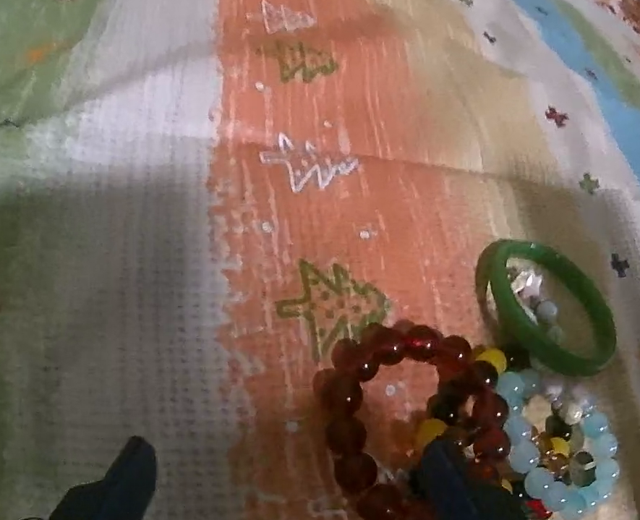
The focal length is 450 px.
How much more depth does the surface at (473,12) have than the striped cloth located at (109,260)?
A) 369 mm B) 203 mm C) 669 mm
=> B
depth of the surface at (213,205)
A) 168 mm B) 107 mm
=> A
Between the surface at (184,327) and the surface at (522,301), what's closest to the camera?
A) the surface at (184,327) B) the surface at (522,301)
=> A
